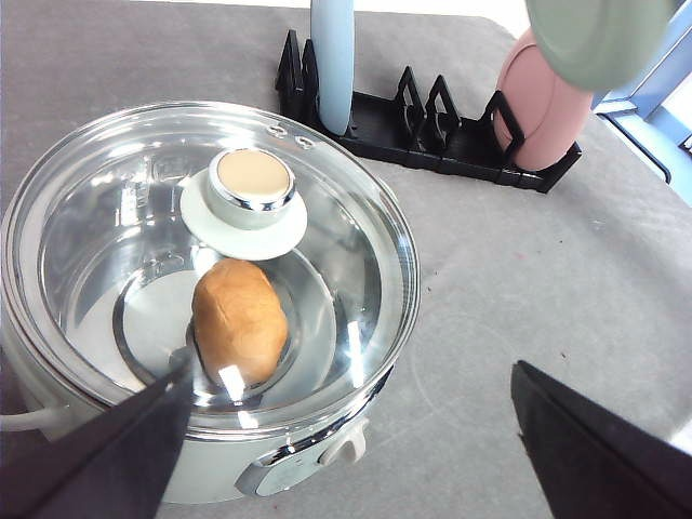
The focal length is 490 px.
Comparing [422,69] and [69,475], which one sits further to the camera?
[422,69]

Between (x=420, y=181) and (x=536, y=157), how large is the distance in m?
0.164

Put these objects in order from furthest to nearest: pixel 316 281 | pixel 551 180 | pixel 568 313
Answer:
pixel 551 180 → pixel 568 313 → pixel 316 281

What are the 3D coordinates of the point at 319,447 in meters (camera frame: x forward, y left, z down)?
(0.281, 0.023, 0.107)

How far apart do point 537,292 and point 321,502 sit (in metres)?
0.365

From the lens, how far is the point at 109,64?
577mm

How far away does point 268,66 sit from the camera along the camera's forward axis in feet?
2.264

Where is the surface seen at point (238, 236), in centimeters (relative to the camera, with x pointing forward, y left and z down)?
(26.4, 6.5, -1.2)

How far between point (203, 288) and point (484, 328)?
320 mm

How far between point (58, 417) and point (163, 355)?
124mm

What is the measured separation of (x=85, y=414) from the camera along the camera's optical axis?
23.2 cm

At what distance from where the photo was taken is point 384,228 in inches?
14.55

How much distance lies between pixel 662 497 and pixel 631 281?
69.6cm

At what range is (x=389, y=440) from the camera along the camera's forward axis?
0.418 metres

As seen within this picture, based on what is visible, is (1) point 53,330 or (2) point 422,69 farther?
(2) point 422,69

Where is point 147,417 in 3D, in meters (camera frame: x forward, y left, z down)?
(0.101, 0.043, 0.032)

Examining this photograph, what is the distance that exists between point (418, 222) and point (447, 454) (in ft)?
0.907

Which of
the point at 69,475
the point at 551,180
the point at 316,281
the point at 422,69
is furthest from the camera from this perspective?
the point at 422,69

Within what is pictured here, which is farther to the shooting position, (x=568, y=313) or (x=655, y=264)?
(x=655, y=264)

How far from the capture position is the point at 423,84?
0.818 m

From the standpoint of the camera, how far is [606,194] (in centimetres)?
81.0

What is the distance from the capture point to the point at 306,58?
59.1cm

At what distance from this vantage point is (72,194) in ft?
1.007
